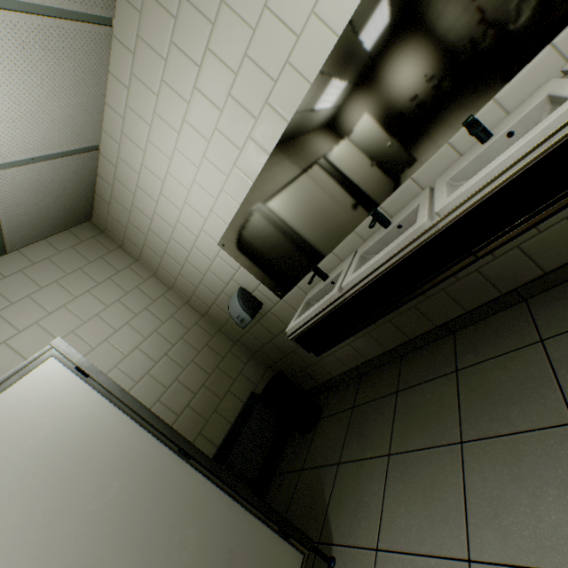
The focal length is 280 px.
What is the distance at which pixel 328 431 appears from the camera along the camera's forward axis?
2.59 m

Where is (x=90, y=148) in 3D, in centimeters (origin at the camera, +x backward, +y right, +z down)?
(-256, -174, -122)

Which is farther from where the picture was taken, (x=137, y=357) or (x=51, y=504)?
(x=137, y=357)

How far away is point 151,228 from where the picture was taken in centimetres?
295

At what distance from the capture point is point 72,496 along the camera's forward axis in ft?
4.00

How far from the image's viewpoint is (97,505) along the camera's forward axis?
1243 mm

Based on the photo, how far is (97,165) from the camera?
2.75 m

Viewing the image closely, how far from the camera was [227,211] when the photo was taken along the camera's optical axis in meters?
2.44

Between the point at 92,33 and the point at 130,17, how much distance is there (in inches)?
10.6

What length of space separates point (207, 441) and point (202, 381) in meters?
0.57

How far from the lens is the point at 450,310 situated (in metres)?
2.10

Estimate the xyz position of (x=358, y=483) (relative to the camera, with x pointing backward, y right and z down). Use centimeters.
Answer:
(-188, 50, 132)

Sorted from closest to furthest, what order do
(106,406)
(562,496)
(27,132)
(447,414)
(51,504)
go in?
(562,496)
(51,504)
(106,406)
(447,414)
(27,132)

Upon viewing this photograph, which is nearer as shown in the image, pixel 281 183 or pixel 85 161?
pixel 281 183

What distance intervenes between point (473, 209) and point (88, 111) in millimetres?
2802

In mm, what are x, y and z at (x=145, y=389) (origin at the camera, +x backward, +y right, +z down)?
(-2648, -1295, 981)

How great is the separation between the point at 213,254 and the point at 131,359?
1.28m

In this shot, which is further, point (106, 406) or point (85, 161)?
point (85, 161)

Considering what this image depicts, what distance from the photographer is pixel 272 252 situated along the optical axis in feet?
8.13

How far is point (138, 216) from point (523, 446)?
11.1 ft

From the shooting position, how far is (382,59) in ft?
4.90

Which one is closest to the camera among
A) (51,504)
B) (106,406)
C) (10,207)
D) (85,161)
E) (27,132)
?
(51,504)

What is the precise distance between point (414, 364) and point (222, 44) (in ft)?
8.59
